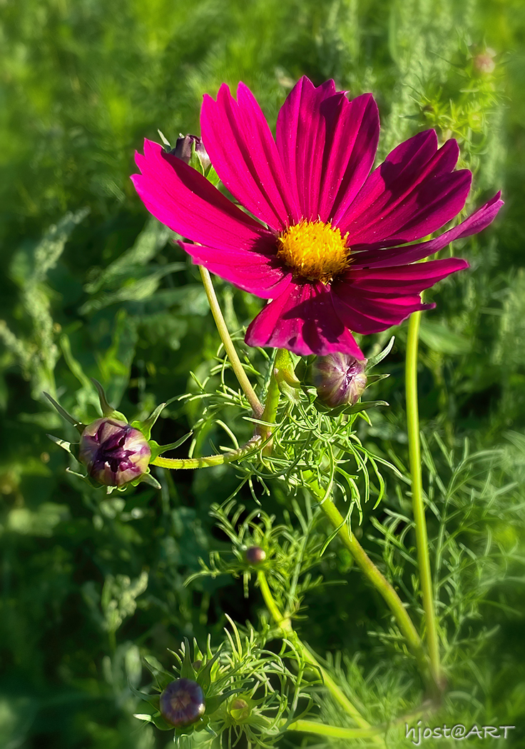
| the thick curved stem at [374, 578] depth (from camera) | 22.7 cm. |
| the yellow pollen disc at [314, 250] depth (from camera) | 21.3 cm. |
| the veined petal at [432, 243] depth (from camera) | 19.4 cm. |
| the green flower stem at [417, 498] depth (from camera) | 23.6 cm. |
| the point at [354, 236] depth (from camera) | 22.5 cm. |
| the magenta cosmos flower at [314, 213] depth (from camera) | 23.0 cm. |
